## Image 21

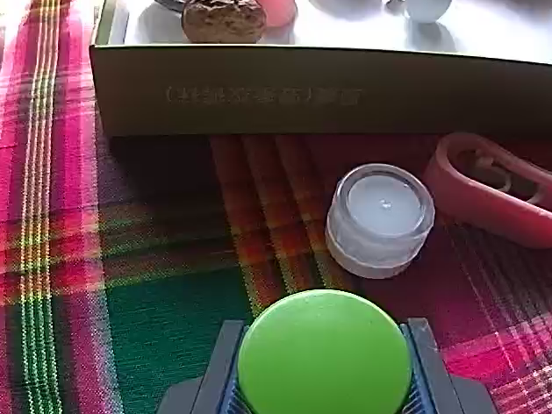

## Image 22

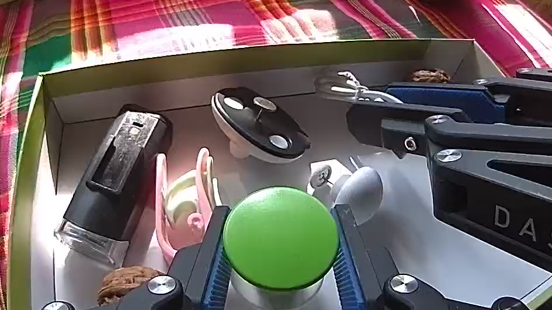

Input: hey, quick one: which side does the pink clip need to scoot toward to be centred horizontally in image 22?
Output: Right.
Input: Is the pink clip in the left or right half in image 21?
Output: Right.
